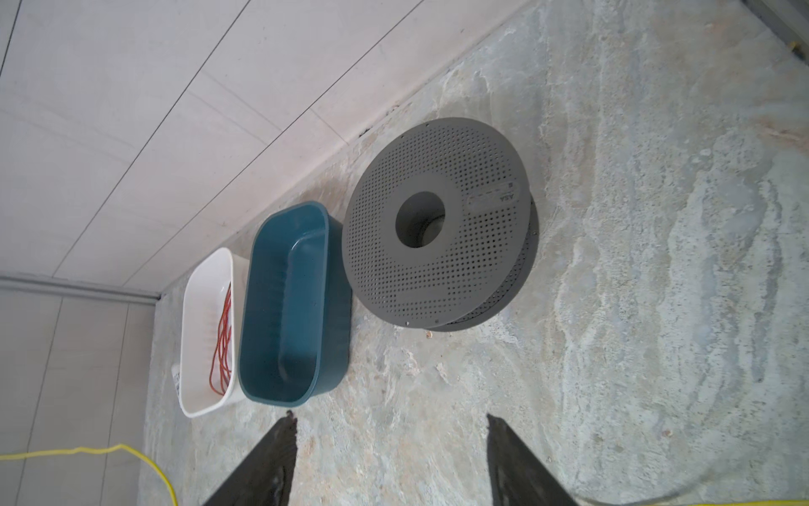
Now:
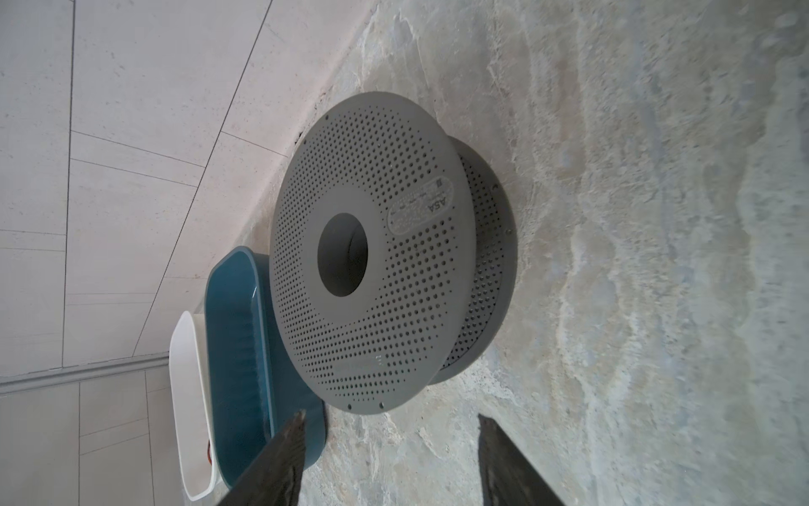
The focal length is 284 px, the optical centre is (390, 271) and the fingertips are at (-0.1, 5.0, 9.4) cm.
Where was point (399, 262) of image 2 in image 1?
[471, 229]
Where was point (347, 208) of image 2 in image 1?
[432, 188]
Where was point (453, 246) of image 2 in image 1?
[513, 223]
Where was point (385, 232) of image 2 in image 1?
[463, 208]
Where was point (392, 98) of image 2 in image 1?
[485, 127]
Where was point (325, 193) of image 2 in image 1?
[414, 175]
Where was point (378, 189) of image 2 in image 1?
[462, 181]
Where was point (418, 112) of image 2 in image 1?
[503, 140]
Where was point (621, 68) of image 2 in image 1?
[620, 152]
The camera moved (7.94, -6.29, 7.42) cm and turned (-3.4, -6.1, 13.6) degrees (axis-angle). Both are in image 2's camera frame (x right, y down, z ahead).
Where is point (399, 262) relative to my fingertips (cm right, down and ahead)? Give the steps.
Match in image 1: (471, 229)
Lens distortion: small
Corrected for the turn = (471, 229) rotated by (3.4, 6.1, -13.6) degrees = (491, 187)
Disparity in x = 491 - 399 = 92 px
Pixels from centre = 491 - 390 = 101 px
Depth = (focal length * move right - pixels from centre * move ahead) / disparity = (284 * 7.94 - 101 * 7.42) / 92 = (2254.96 - 749.42) / 92 = 1505.54 / 92 = 16.4 cm
Right of the camera = (x - centre x) * depth / focal length = (399 - 390) * 16.4 / 284 = 0.5 cm
Down from the camera = (y - centre y) * depth / focal length = (262 - 271) * 16.4 / 284 = -0.5 cm
Offset = (right, down, depth) - fingertips = (0.5, -0.5, 16.4) - (-0.1, 5.0, 9.4) = (0.6, -5.5, 7.0) cm
Between the fingers? no
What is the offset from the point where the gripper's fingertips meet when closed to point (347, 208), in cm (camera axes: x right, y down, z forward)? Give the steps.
Match in image 1: (432, 188)
Lens distortion: small
Corrected for the turn = (432, 188) rotated by (3.4, 6.1, -13.6) degrees = (441, 156)
Disparity in x = 441 - 347 = 94 px
Pixels from centre = 441 - 390 = 51 px
Depth = (focal length * move right - pixels from centre * move ahead) / disparity = (284 * 7.94 - 51 * 7.42) / 94 = (2254.96 - 378.42) / 94 = 1876.54 / 94 = 20.0 cm
Right of the camera: about -3.0 cm
Down from the camera: about -4.2 cm
Offset = (right, down, depth) - fingertips = (-3.0, -4.2, 20.0) - (-0.1, 5.0, 9.4) = (-2.9, -9.2, 10.6) cm
Between the fingers? no
